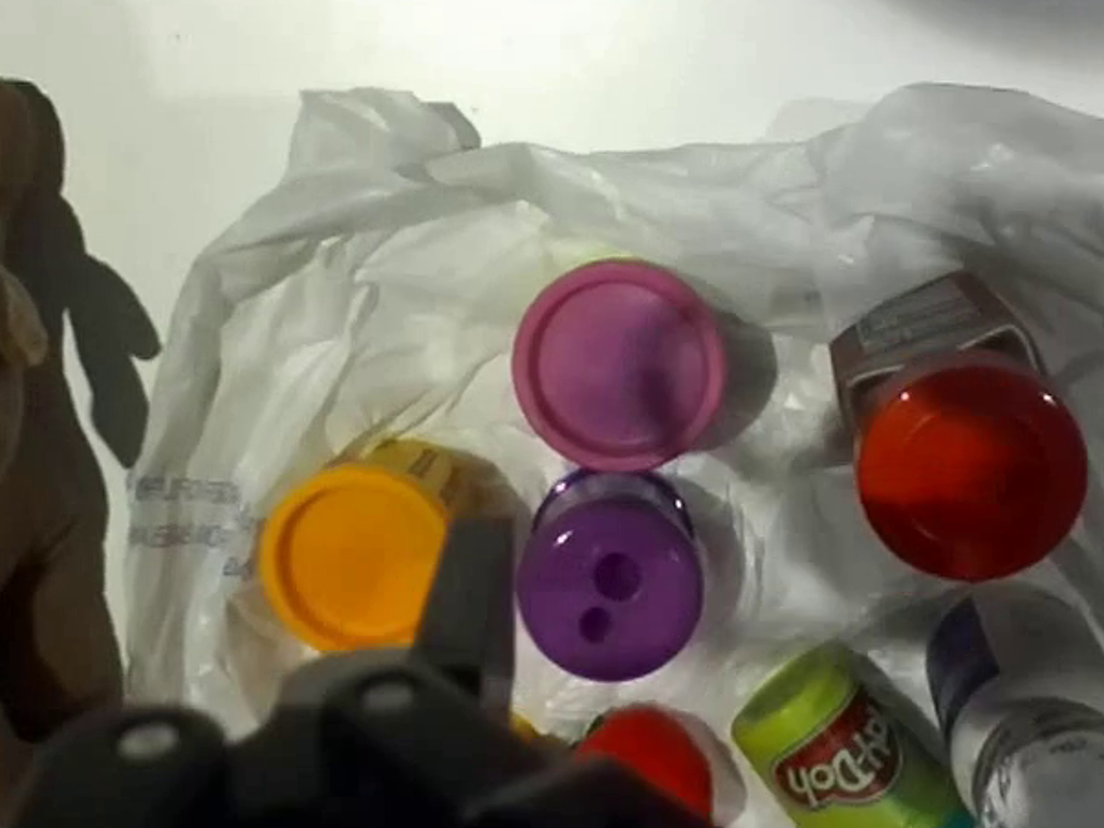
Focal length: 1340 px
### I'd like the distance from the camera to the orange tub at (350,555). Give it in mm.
The distance from the camera to the orange tub at (350,555) is 337 mm.

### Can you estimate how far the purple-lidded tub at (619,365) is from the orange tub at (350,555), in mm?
Measured point to point, the orange tub at (350,555) and the purple-lidded tub at (619,365) are 85 mm apart.

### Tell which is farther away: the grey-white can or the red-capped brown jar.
Of the grey-white can and the red-capped brown jar, the more distant from the viewpoint is the grey-white can.

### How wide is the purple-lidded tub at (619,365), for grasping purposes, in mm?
A gripper closing on the purple-lidded tub at (619,365) needs an opening of about 51 mm.

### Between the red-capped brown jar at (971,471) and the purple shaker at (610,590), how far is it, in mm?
In the real scene, the purple shaker and the red-capped brown jar are separated by 102 mm, point to point.

